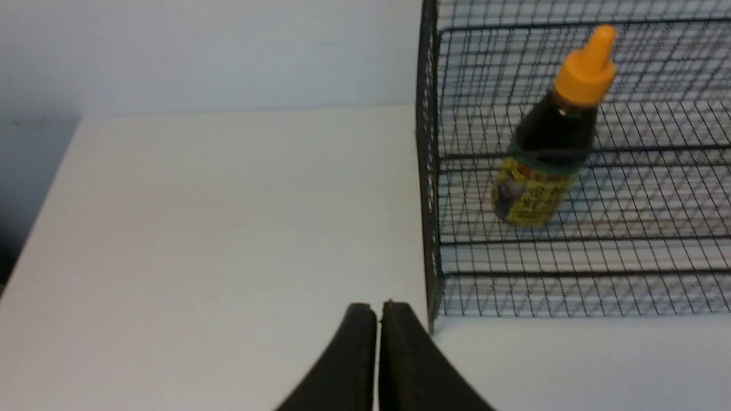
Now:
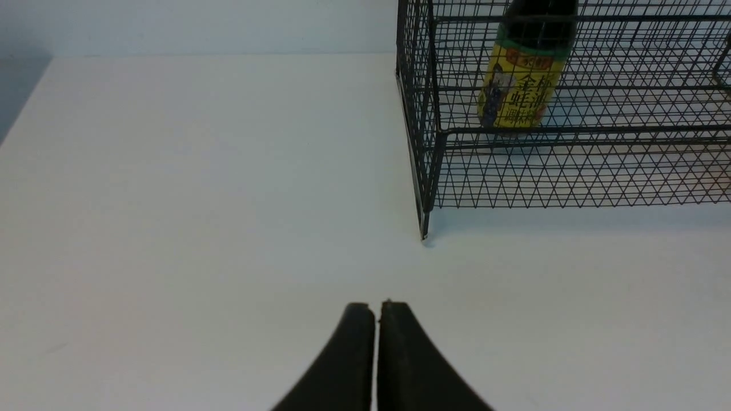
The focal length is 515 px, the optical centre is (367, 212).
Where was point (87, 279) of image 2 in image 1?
[119, 377]
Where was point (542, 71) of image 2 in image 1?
[554, 183]
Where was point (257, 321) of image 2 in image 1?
out of view
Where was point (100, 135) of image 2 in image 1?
[128, 210]
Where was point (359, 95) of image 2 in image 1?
[377, 159]
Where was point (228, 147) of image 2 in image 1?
[247, 225]
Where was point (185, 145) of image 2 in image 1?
[207, 222]
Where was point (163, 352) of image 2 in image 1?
out of view
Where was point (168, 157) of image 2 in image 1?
[191, 237]
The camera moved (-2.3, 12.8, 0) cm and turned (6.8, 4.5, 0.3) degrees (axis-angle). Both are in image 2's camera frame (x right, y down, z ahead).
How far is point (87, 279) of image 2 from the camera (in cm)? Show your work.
Match in image 1: (119, 377)
Lens distortion: small
Without the rotation = (119, 377) rotated by (-6.8, -4.5, -0.3) degrees = (54, 458)
Parallax in y = 458 - 279 = 179 px
Pixels from centre = 458 - 212 = 246 px
Depth = (focal length × move down - pixels from centre × move ahead) / parallax = (515 × 12.8 - 246 × 0) / 179 = (6592 - 0) / 179 = 6592 / 179 = 36.8 cm
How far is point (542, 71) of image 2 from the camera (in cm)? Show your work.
Match in image 1: (554, 183)
Lens distortion: small
Without the rotation = (554, 183) rotated by (-6.8, -4.5, -0.3) degrees = (509, 243)
Parallax in y = 243 - 71 = 172 px
Pixels from centre = 243 - 212 = 31 px
Depth = (focal length × move down - pixels from centre × move ahead) / parallax = (515 × 12.8 - 31 × 0) / 172 = (6592 - 0) / 172 = 6592 / 172 = 38.3 cm
